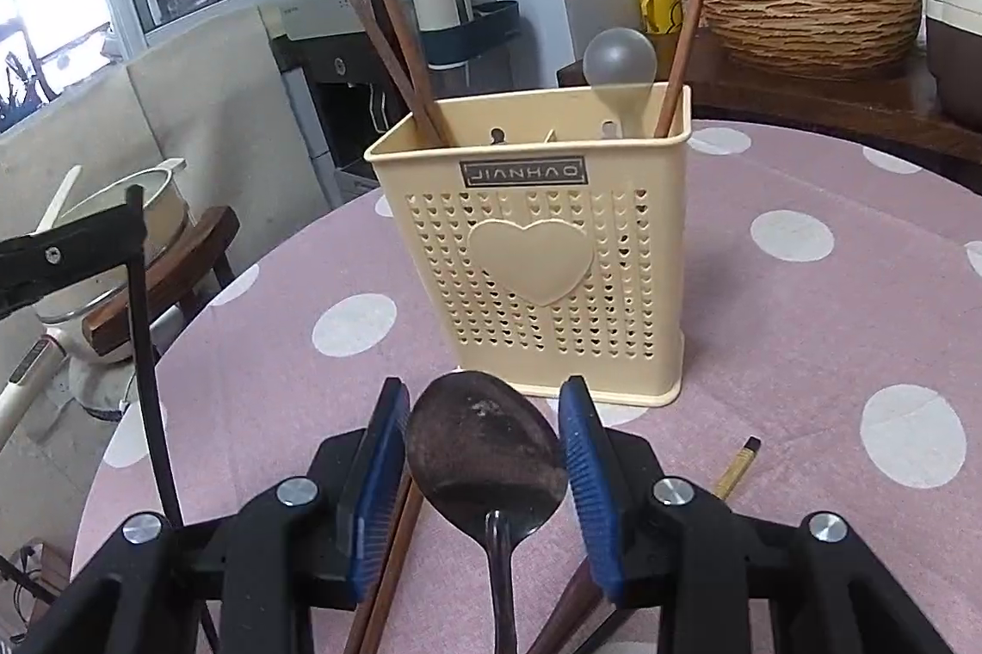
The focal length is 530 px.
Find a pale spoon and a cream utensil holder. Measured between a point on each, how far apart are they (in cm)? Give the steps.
Pale spoon: at (619, 59), depth ≈ 23.8 cm
Cream utensil holder: at (546, 253), depth ≈ 23.3 cm
Offset in the image plane ≈ 10.1 cm
Depth offset = 23.8 - 23.3 = 0.5 cm
Straight-line distance = sqrt(offset in the image plane^2 + depth offset^2) = sqrt(10.1^2 + 0.5^2) = 10.1 cm
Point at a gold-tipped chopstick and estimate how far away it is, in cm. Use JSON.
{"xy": [739, 459], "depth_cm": 22.6}
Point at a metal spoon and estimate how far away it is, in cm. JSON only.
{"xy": [485, 451], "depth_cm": 10.6}
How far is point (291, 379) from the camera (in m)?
0.356
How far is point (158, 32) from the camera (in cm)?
83.9
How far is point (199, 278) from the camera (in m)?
0.562
